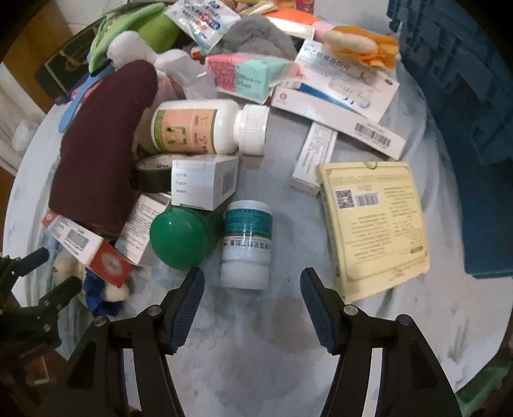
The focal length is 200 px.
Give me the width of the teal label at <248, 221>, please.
about 1.8 cm

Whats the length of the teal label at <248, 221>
about 3.2 cm

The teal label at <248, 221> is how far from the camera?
about 12.7 cm

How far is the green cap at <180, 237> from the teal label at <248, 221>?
about 4.4 cm

